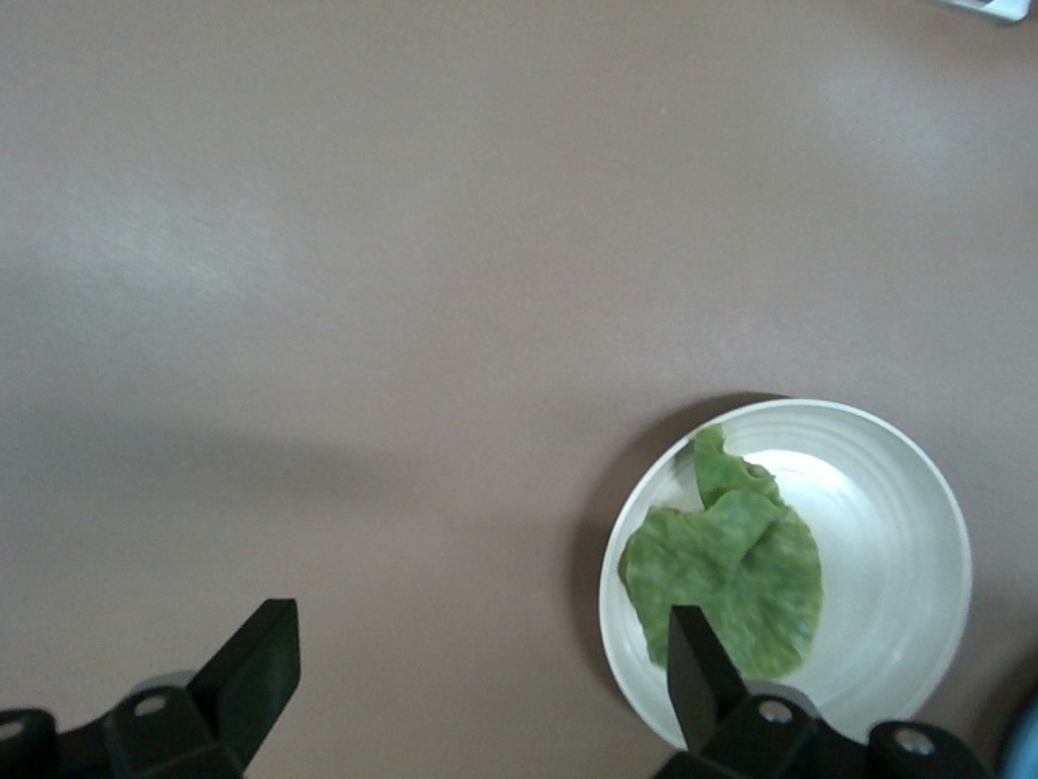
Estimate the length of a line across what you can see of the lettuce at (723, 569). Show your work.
Actual size: about 11.2 cm
Edge pixels: (646, 518), (816, 631)
Size in pixels = sqrt((816 - 646)^2 + (631 - 518)^2) = 204 px
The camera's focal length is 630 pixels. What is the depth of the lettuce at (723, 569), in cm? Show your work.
Depth = focal length * actual size / size in pixels = 630 * 11.2 / 204 = 34.6 cm
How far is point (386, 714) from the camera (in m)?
0.335
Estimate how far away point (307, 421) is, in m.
0.319
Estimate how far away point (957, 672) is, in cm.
35.9
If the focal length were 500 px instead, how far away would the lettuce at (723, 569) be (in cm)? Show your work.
Depth = focal length * actual size / size in pixels = 500 * 11.2 / 204 = 27.5 cm
